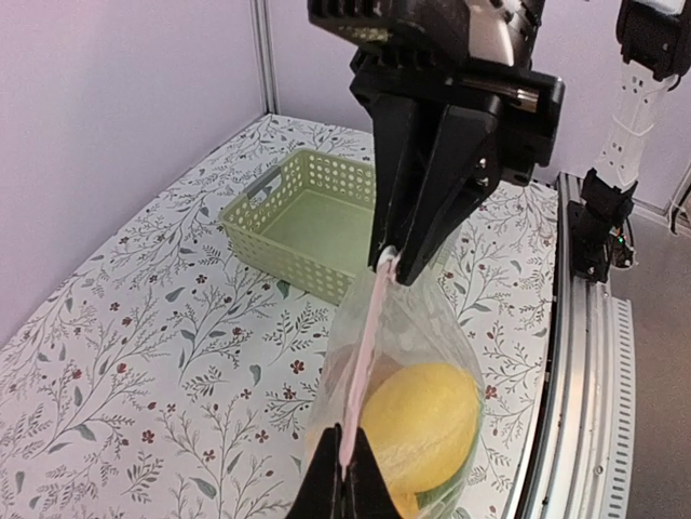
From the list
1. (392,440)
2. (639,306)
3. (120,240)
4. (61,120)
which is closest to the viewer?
(392,440)

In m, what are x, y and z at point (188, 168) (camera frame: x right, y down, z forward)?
(-0.330, -0.186, 0.731)

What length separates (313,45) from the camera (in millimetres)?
755

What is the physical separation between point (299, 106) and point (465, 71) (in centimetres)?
81.3

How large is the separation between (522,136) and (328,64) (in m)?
0.744

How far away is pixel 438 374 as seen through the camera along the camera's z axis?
19.5 centimetres

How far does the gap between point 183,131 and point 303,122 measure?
0.288 meters

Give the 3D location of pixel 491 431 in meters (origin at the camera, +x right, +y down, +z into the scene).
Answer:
(0.165, 0.194, 0.350)

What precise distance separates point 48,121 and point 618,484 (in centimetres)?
89.5

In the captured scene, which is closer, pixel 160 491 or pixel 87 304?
pixel 160 491

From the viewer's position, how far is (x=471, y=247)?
0.546m

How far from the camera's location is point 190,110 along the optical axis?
0.674m

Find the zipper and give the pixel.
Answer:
(365, 347)

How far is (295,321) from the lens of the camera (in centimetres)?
45.7

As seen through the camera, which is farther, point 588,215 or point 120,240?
point 120,240

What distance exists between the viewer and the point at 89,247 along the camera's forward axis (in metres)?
0.545

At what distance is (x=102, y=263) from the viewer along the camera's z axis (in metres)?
0.526

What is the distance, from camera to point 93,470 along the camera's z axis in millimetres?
306
